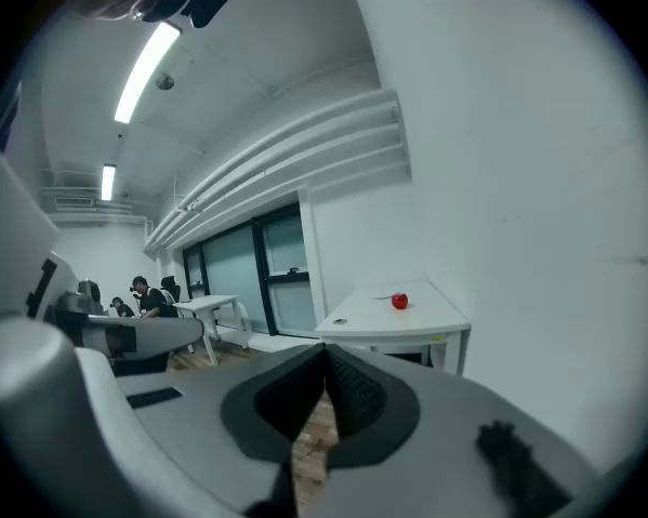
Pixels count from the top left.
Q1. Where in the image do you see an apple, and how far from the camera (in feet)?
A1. (400, 301), 2.3 ft

